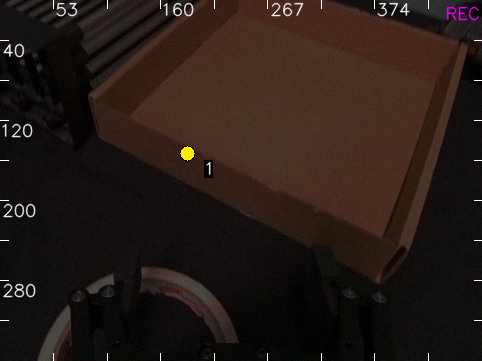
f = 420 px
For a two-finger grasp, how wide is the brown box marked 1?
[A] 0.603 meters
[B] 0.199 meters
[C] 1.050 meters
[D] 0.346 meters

B

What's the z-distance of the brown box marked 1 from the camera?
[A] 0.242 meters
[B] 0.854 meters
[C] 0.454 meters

A

